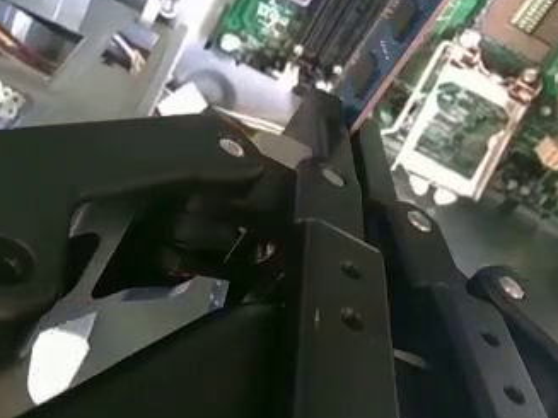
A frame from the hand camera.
**Measure the straight-line distance from point (144,74) to point (326,374).
(1) 45.2 cm (2) 9.8 cm (3) 21.1 cm (4) 4.6 cm**
3

**Who's closer to the camera, point (144,74) or point (326,374)?
(1) point (144,74) (2) point (326,374)**
2

**Need depth of point (534,19) from the camera.
(1) 29.2 cm (2) 15.2 cm**
1

**I'd like to know which is nearer the camera: point (418,282) or point (321,398).
(1) point (418,282) (2) point (321,398)**
2

**Camera-to-point (5,381) range?
(1) 7.1 cm (2) 10.8 cm**
1

**How far back from the lens is point (122,89)?
(1) 24.7 cm (2) 16.3 cm**
1

